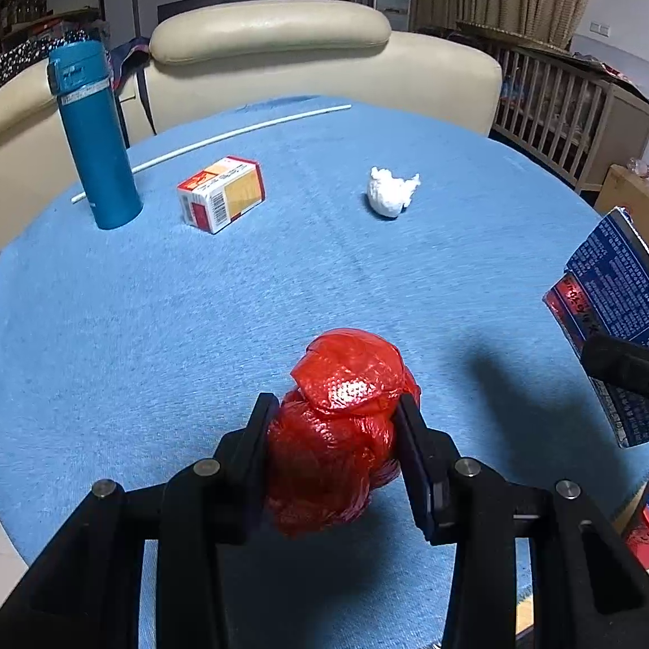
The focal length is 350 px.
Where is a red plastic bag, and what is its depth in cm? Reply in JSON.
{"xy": [331, 437], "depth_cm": 9.7}
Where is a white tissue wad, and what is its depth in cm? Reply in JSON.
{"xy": [387, 195], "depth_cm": 32.9}
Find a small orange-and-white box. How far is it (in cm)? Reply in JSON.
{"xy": [221, 192], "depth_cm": 31.3}
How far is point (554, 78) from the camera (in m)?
1.333
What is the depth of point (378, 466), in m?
0.098
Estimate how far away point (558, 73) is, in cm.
128.7
